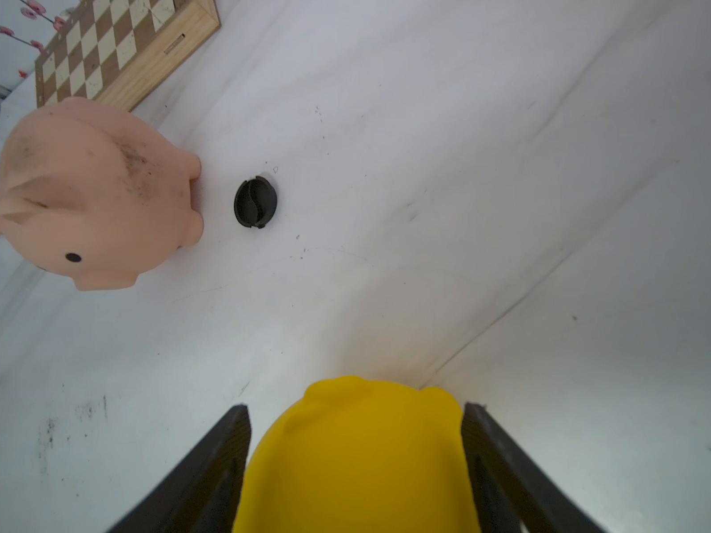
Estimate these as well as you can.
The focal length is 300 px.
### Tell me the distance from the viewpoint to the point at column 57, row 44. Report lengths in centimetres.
31.5 cm.

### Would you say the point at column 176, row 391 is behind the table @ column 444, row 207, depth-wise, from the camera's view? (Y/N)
Y.

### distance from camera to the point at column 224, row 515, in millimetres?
83 mm.

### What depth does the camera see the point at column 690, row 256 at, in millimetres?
125 mm.

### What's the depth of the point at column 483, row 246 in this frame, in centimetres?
15.7 cm.

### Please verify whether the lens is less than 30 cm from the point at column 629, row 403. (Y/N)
Y.

